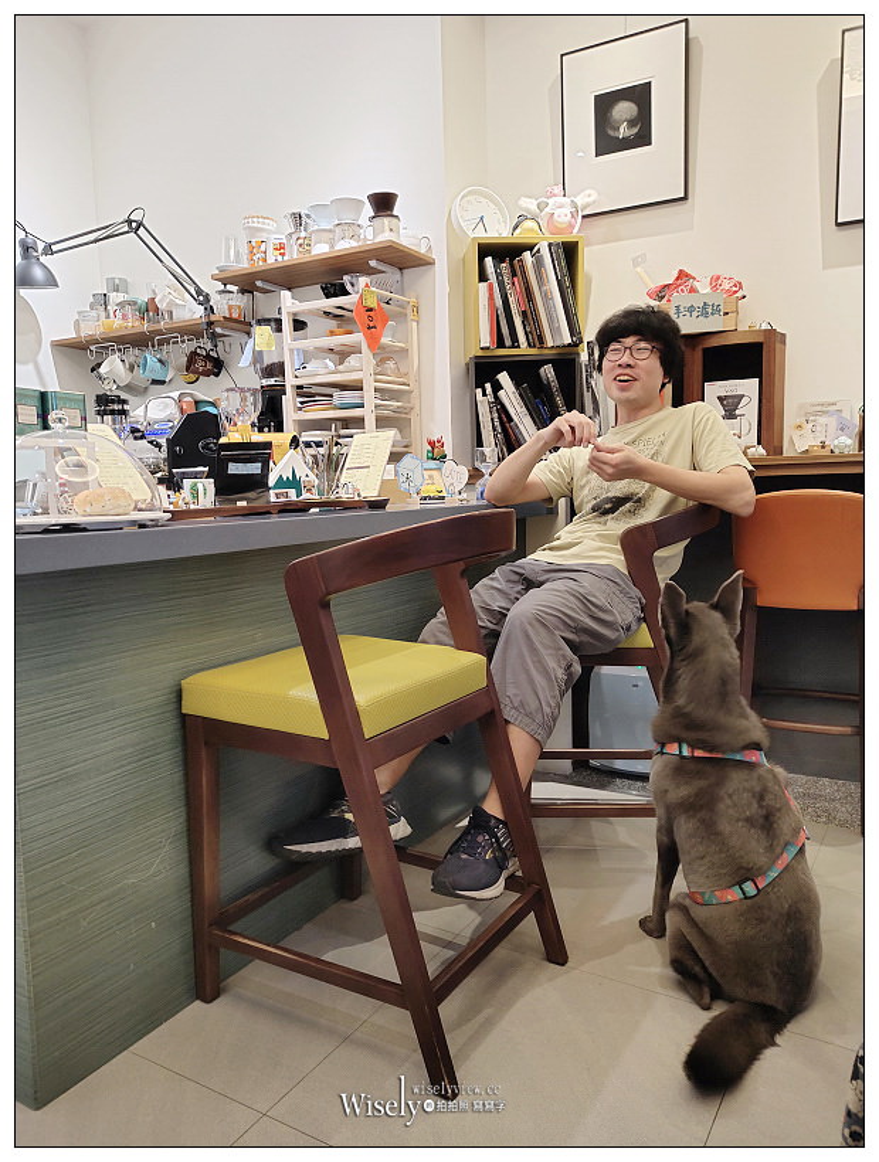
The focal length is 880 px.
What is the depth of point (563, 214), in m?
2.779
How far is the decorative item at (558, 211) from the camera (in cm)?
284.4
